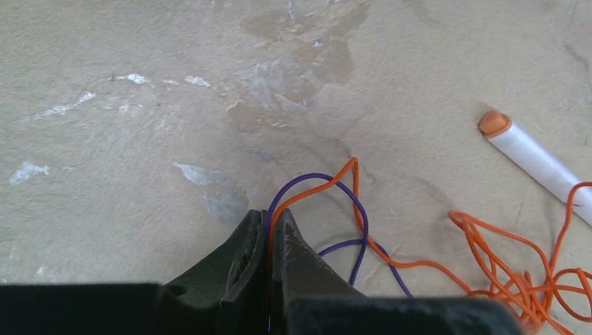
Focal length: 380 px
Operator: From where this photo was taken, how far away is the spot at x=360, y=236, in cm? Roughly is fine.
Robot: Approx. 16 centimeters.
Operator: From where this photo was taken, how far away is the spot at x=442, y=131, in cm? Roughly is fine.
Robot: Approx. 17 centimeters.
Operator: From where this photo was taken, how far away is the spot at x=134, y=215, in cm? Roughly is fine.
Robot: Approx. 14 centimeters.
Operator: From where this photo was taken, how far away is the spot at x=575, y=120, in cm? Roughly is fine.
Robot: Approx. 18 centimeters.
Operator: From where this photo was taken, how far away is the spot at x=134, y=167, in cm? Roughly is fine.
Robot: Approx. 14 centimeters.
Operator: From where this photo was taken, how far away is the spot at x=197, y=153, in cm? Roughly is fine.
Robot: Approx. 15 centimeters.
